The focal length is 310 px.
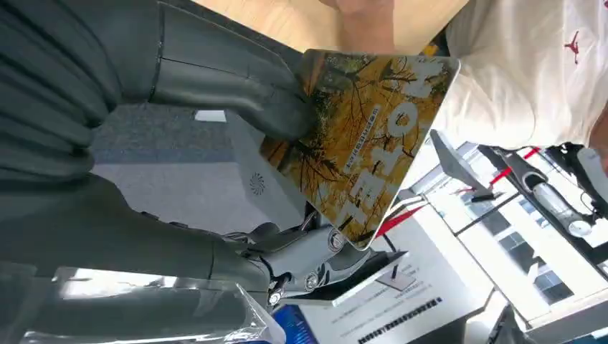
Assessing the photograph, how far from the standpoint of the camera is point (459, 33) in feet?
2.269

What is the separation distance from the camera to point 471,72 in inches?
23.26

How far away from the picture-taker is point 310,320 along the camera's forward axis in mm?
5444

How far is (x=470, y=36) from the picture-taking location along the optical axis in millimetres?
656

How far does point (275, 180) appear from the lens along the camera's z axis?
1.123m

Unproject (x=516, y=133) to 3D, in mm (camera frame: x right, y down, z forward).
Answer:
(402, -77, 584)

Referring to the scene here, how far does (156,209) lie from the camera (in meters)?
1.860

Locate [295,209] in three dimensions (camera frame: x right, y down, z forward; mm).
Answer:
(-31, 123, 1073)

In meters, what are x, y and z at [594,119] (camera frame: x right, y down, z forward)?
(0.569, -0.108, 0.605)

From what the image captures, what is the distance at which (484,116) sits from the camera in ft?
1.855

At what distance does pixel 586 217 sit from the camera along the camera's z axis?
4.694 feet

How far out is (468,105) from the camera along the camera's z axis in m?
0.562
